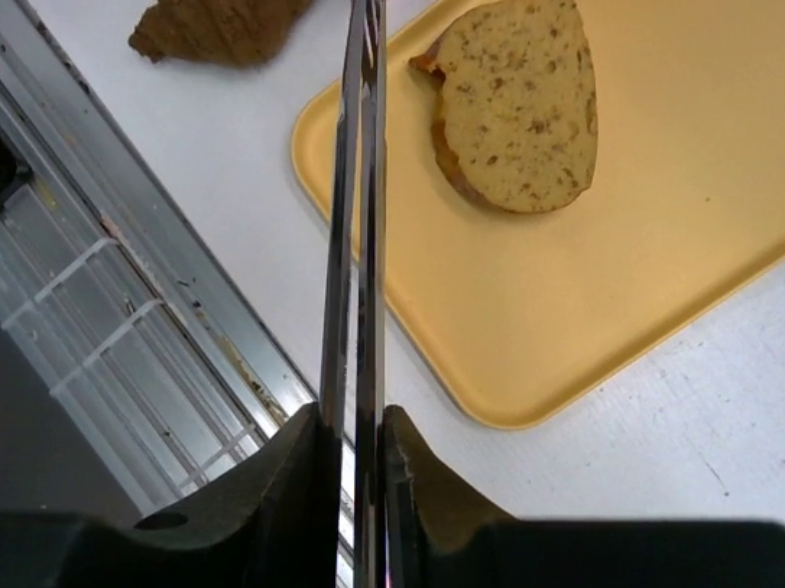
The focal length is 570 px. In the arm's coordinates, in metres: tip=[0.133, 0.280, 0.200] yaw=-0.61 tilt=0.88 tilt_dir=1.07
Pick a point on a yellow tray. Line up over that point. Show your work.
Yellow tray: at (525, 309)
Spot straight below the gripper: (406, 380)
Gap right in the image ≈ 0.068 m
Gap up in the image ≈ 0.041 m
Image right, in the arm's axes = (cos(yaw), sin(yaw)) = (cos(-0.61), sin(-0.61)) = (0.820, -0.573)
Image up, in the arm's axes = (-sin(yaw), cos(yaw)) = (0.573, 0.820)
Move = gap right × image right + gap up × image up = 0.068 × (0.820, -0.573) + 0.041 × (0.573, 0.820) = (0.079, -0.005) m
Goal = tip + move = (0.133, 0.280) + (0.079, -0.005) = (0.212, 0.275) m
Distance to move = √(0.079² + (-0.005)²) = 0.079 m
Lined up before moving (within 0.02 m)? 0.079 ≥ 0.02, so no
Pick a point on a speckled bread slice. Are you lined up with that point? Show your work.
Speckled bread slice: at (515, 116)
Spot straight below the gripper: (406, 380)
Gap right in the image ≈ 0.058 m
Gap up in the image ≈ 0.141 m
Image right, in the arm's axes = (cos(yaw), sin(yaw)) = (cos(-0.61), sin(-0.61)) = (0.820, -0.573)
Image up, in the arm's axes = (-sin(yaw), cos(yaw)) = (0.573, 0.820)
Move = gap right × image right + gap up × image up = 0.058 × (0.820, -0.573) + 0.141 × (0.573, 0.820) = (0.128, 0.082) m
Goal = tip + move = (0.133, 0.280) + (0.128, 0.082) = (0.261, 0.362) m
Distance to move = √(0.128² + 0.082²) = 0.152 m
Lined up (within 0.02 m)? 0.152 ≥ 0.02, so no
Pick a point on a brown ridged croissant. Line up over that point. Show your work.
Brown ridged croissant: at (226, 32)
Spot straight below the gripper: (406, 380)
Gap right in the image ≈ -0.101 m
Gap up in the image ≈ 0.197 m
Image right, in the arm's axes = (cos(yaw), sin(yaw)) = (cos(-0.61), sin(-0.61)) = (0.820, -0.573)
Image up, in the arm's axes = (-sin(yaw), cos(yaw)) = (0.573, 0.820)
Move = gap right × image right + gap up × image up = -0.101 × (0.820, -0.573) + 0.197 × (0.573, 0.820) = (0.030, 0.219) m
Goal = tip + move = (0.133, 0.280) + (0.030, 0.219) = (0.163, 0.499) m
Distance to move = √(0.030² + 0.219²) = 0.221 m
Lined up before moving (within 0.02 m)? 0.221 ≥ 0.02, so no
